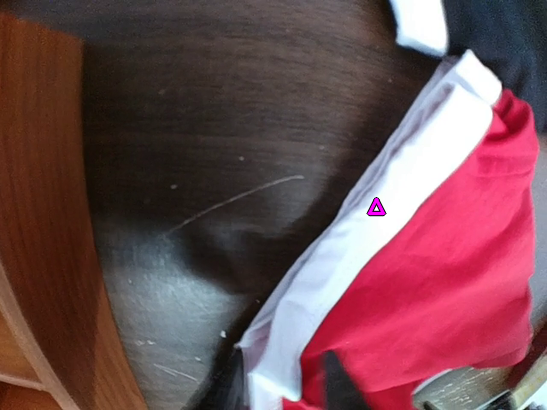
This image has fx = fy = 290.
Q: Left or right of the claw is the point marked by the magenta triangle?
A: Right.
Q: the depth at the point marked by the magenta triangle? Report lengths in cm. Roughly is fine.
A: 9 cm.
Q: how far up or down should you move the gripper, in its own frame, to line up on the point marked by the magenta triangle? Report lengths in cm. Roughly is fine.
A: 5 cm up.
